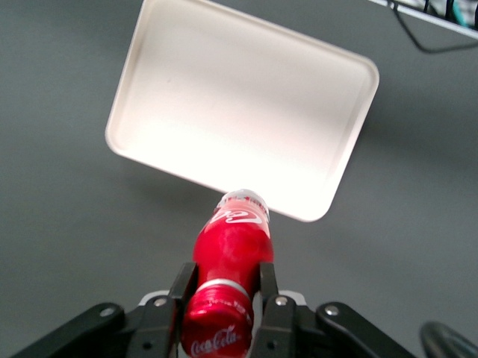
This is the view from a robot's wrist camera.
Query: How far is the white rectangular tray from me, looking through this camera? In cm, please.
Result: 45.8 centimetres.
